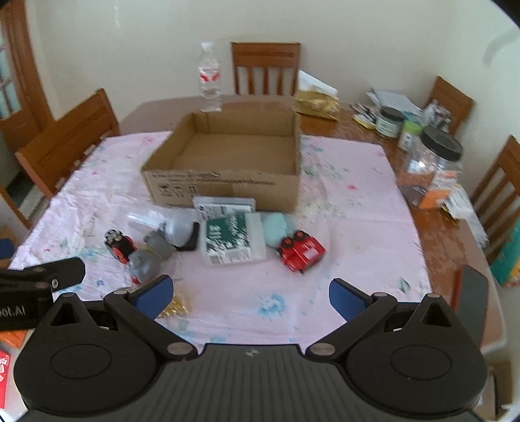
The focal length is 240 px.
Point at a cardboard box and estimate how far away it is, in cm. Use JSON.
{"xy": [228, 153], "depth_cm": 49.5}
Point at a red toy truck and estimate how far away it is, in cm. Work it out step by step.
Position in the image: (300, 251)
Edges: (285, 264), (314, 238)
Size in pixels = √((314 - 285)² + (264 - 238)²) = 39 px
True size ≈ 5.3 cm
Depth = focal length × true size / size in pixels = 240 × 5.3 / 39 = 32.6 cm
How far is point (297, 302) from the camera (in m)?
0.291
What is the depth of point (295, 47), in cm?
107.3
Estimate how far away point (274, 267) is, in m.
0.327
